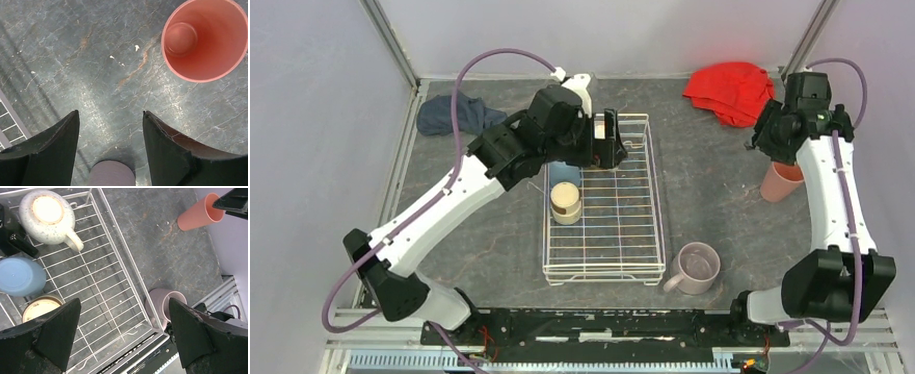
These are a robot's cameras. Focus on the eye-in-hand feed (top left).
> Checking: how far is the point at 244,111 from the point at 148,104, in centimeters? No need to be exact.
~17 cm.
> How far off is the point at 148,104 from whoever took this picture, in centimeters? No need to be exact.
~36 cm.
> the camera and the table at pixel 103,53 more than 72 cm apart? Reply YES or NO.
NO.
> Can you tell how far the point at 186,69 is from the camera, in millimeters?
~249 mm.
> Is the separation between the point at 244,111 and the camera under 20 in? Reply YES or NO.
YES.
